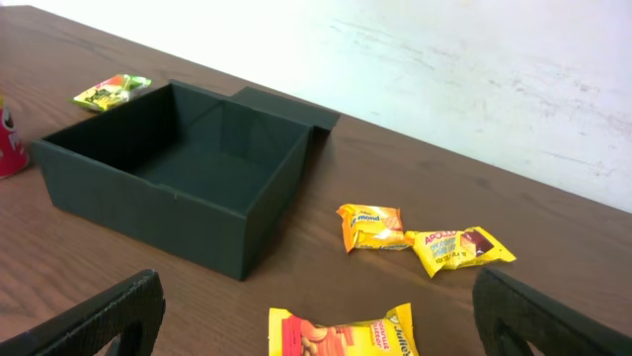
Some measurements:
Input: For the fingertips, which is closer: the yellow-and-red packet at (376,337) or the box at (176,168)?
Output: The yellow-and-red packet
Input: Along the gripper's pointing direction, how far is the fingertip plane from the yellow snack packet at (450,250)?
Output: 205 millimeters
Input: Need to know: does aligning with the yellow snack packet at (450,250) require a leftward move of the jaws? Write 1 for yes and 0 for no.
Output: 0
